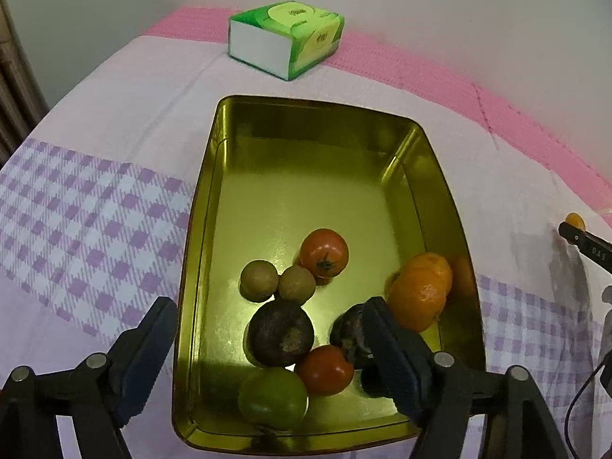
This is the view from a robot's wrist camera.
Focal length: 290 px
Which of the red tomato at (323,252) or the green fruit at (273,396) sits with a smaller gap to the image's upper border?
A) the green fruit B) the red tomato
B
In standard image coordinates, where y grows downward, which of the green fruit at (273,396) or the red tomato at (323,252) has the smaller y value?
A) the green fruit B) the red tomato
B
